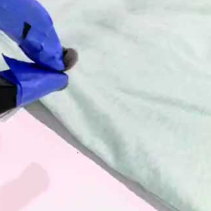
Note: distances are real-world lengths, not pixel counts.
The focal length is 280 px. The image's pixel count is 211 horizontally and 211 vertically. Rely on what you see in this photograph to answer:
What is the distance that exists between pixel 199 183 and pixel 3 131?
104 mm

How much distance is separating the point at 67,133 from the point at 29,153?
0.90 inches

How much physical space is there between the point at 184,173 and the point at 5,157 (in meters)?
0.088

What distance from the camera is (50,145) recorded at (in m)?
0.150

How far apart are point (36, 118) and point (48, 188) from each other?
0.155 ft

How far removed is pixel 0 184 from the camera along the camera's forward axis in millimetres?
133

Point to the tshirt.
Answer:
(167, 65)

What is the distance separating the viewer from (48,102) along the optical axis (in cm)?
16.2

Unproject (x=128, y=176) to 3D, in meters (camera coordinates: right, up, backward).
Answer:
(0.011, -0.036, -0.136)

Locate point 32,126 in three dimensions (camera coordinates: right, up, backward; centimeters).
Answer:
(-4.1, -1.3, -15.9)

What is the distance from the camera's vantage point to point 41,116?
0.164m

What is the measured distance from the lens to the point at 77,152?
14.7 cm

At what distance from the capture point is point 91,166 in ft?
0.464

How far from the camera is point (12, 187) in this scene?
0.434 feet

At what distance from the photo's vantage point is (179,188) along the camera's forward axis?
0.440ft
